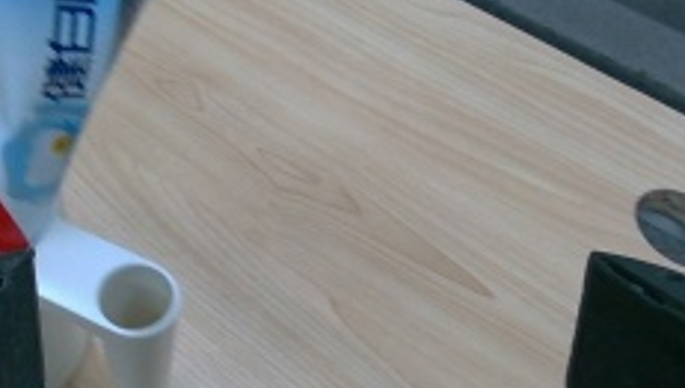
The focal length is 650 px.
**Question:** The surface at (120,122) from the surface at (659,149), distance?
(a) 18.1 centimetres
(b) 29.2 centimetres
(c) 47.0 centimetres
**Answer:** b

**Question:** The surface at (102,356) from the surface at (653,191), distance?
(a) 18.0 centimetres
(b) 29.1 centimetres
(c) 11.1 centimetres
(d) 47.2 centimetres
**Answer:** b

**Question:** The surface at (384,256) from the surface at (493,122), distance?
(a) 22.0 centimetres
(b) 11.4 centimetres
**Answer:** b

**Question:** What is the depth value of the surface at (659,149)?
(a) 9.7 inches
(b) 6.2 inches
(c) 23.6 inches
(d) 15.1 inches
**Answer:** d

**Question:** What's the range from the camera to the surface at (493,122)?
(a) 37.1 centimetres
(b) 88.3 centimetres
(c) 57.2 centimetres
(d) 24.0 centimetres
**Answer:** a

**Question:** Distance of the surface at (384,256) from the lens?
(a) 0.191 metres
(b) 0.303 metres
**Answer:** b

